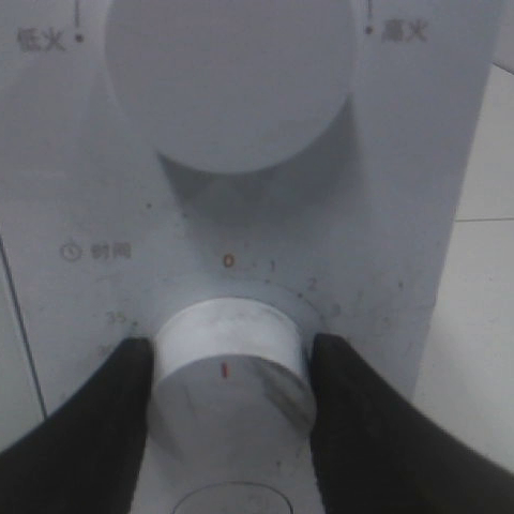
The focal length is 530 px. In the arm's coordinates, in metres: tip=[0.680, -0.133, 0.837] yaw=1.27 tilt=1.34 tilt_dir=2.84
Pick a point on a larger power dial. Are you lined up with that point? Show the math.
Larger power dial: at (232, 75)
Spot straight below the gripper: (227, 375)
Offset right in the picture ≈ -0.002 m
Offset up in the picture ≈ -0.004 m
Picture right, in the arm's axes = (cos(yaw), sin(yaw)) = (cos(1.27), sin(1.27)) = (0.296, 0.955)
Picture up, in the arm's axes = (-sin(yaw), cos(yaw)) = (-0.955, 0.296)
Move = offset right × picture right + offset up × picture up = -0.002 × (0.296, 0.955) + (-0.004) × (-0.955, 0.296) = (0.003, -0.003) m
Goal = tip + move = (0.680, -0.133) + (0.003, -0.003) = (0.683, -0.136) m
Length of the move = √(0.003² + (-0.003)²) = 0.004 m
Lined up (within 0.02 m)? 0.004 < 0.02, so yes
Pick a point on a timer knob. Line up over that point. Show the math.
Timer knob: at (227, 375)
Spot straight below the gripper: (227, 375)
Offset right in the picture ≈ 0.000 m
Offset up in the picture ≈ -0.009 m
Picture right, in the arm's axes = (cos(yaw), sin(yaw)) = (cos(1.27), sin(1.27)) = (0.296, 0.955)
Picture up, in the arm's axes = (-sin(yaw), cos(yaw)) = (-0.955, 0.296)
Move = offset right × picture right + offset up × picture up = 0.000 × (0.296, 0.955) + (-0.009) × (-0.955, 0.296) = (0.009, -0.003) m
Goal = tip + move = (0.680, -0.133) + (0.009, -0.003) = (0.689, -0.136) m
Length of the move = √(0.009² + (-0.003)²) = 0.009 m
Lined up to begin with (within 0.02 m)? 0.009 < 0.02, so yes
